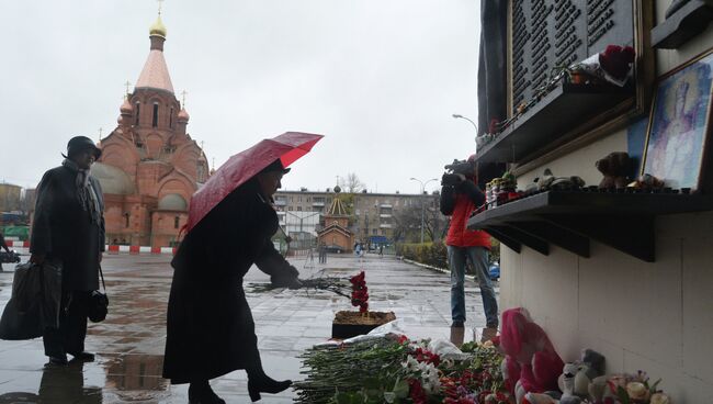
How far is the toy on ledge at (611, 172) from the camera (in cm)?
244.3
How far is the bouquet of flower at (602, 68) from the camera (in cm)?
250.6
